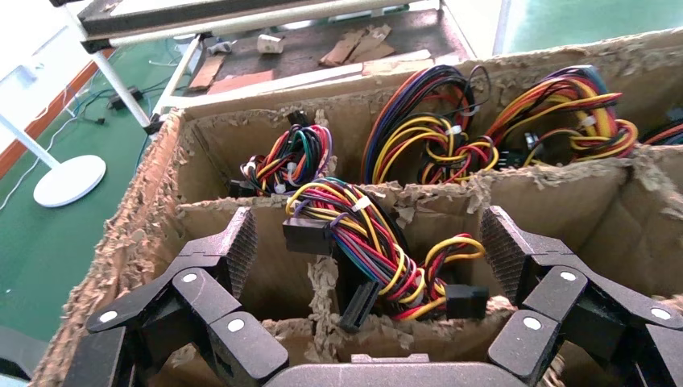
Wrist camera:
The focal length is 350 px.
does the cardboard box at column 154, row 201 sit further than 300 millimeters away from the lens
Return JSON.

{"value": false}

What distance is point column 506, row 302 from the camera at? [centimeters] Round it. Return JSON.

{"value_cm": 15}

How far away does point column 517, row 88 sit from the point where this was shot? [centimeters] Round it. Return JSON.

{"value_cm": 25}

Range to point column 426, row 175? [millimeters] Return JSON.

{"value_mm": 256}

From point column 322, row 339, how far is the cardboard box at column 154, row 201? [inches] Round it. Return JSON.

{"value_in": 5}

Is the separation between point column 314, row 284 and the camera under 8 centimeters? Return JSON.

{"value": false}

